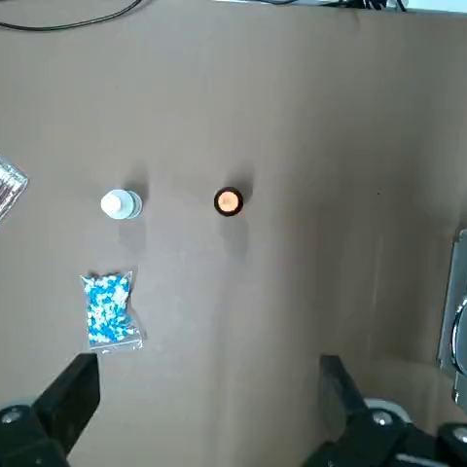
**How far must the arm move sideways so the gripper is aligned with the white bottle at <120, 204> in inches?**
left 6.3

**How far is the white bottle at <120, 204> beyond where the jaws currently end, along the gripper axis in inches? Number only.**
15.8

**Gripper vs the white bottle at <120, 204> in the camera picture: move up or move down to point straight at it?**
up

